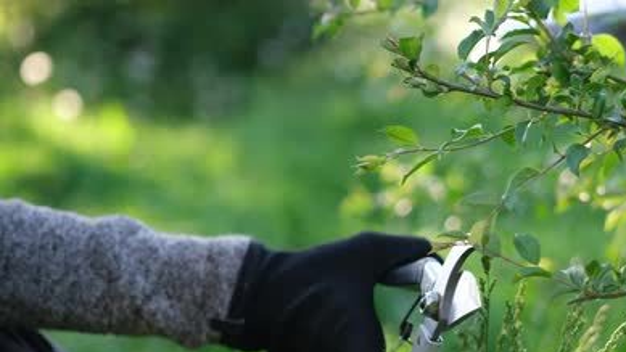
the dark glove cuff distance to camera: 1.25 m.
the point at column 475, row 349 camera depth: 1.15 m.
distance between the point at column 232, row 323 and the pruning shears seen at column 433, row 307: 0.22 m.
depth of the pruning shears: 1.09 m.
the black gardening glove z-depth: 1.19 m.
depth of the point at column 385, row 270: 1.22 m.
